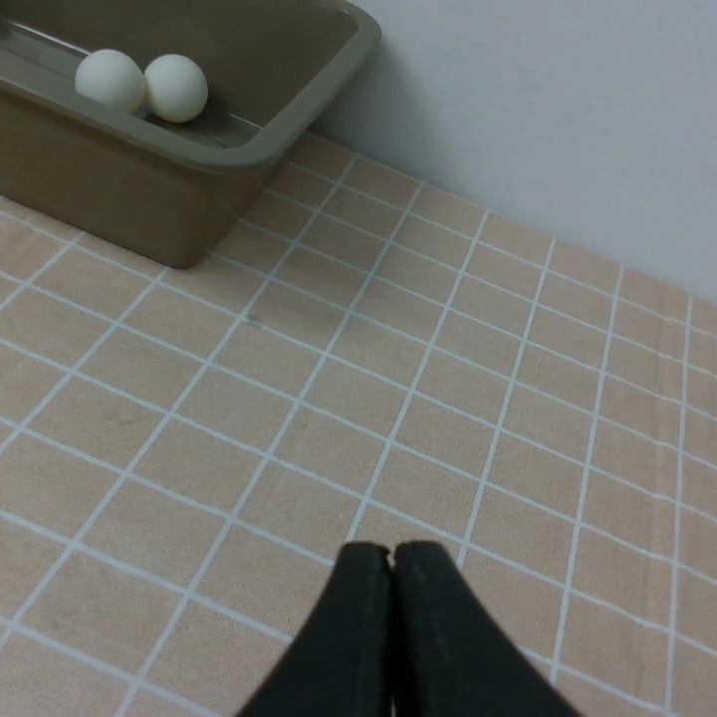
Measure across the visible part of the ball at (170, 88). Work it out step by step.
Physical span ≈ 3.7 cm
Opposite edges: (146, 88), (207, 88)
Span in pixels = 207 - 146 = 61 px
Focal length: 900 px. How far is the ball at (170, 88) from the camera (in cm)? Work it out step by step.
Distance = focal length × physical span / span in pixels = 900 × 3.7 / 61 = 54.6 cm
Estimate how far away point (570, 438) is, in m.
0.473
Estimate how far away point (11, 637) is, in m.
0.317
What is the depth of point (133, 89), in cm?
54.5
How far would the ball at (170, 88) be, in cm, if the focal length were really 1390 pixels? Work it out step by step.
Distance = focal length × physical span / span in pixels = 1390 × 3.7 / 61 = 84.3 cm
